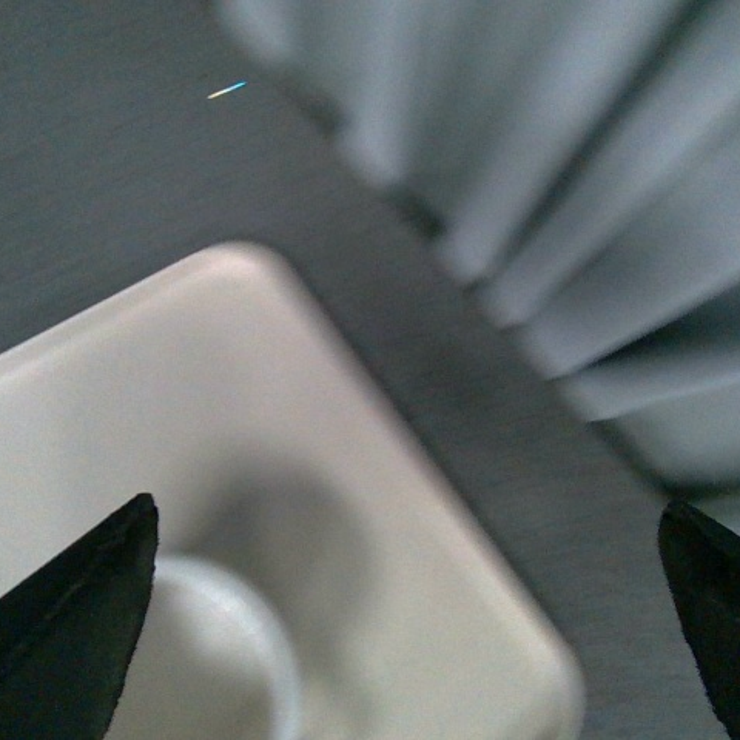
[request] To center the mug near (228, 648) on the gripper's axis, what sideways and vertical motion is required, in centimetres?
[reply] Left by 6.6 centimetres, then down by 16.8 centimetres
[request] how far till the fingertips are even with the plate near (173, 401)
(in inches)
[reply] 7.2 inches
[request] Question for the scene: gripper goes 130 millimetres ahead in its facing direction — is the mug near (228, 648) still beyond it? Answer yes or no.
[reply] No
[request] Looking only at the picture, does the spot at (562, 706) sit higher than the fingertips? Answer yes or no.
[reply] No
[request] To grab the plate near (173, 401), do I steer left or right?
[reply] Left
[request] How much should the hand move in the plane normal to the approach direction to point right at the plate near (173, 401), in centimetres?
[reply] Left by 10.1 centimetres, then down by 9.4 centimetres
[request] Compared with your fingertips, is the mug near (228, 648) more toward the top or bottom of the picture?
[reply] Bottom
